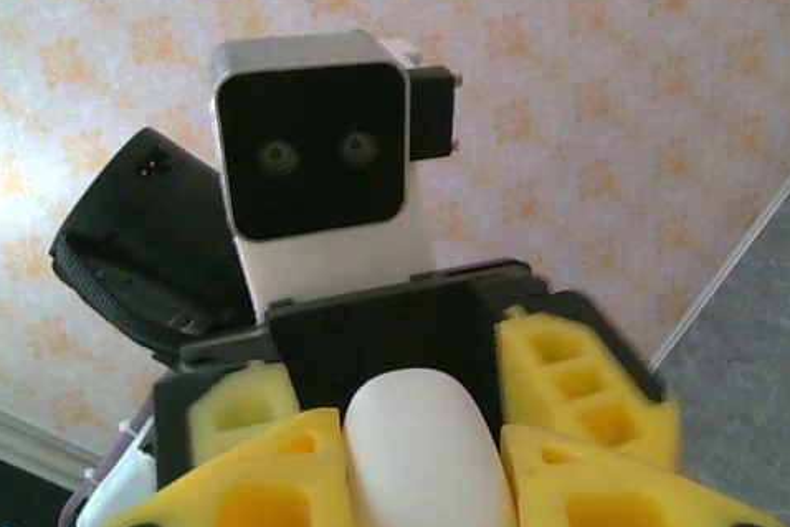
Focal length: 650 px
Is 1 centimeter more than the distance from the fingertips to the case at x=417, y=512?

No

